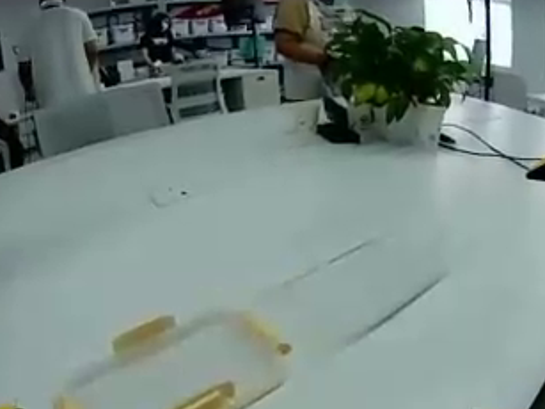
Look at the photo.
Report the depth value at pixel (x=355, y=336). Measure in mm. Around 326 mm
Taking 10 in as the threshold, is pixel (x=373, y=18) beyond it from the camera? Yep
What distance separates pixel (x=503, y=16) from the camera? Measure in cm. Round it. Around 419 cm
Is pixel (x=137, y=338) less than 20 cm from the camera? Nope
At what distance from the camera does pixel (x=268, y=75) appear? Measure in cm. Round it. Around 358 cm
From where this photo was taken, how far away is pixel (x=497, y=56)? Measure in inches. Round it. Around 175 in
